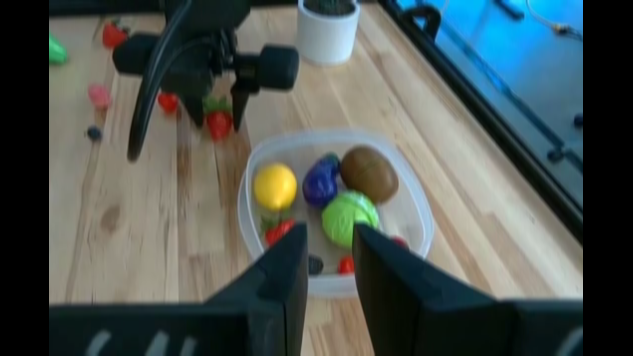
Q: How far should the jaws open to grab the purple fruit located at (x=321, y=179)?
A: 33mm
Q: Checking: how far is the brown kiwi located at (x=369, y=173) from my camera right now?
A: 318mm
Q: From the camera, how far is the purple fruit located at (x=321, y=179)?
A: 319mm
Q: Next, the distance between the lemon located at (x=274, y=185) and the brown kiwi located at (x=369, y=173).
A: 93mm
